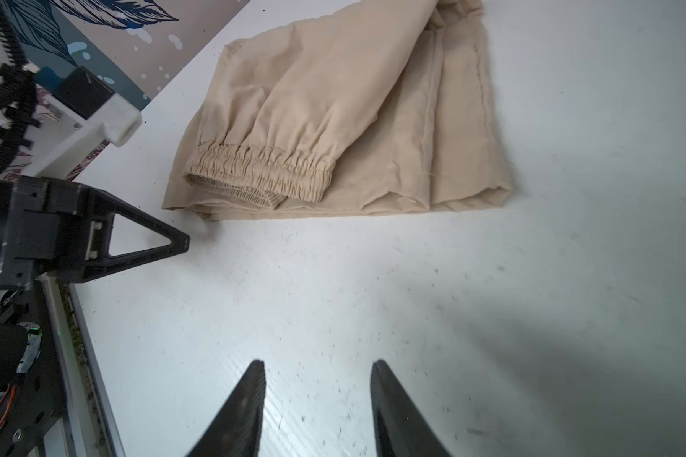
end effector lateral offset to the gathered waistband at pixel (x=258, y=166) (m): 0.05 left
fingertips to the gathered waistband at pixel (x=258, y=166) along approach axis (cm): 18
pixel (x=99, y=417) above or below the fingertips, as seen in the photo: below
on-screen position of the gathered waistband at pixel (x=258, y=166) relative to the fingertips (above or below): above
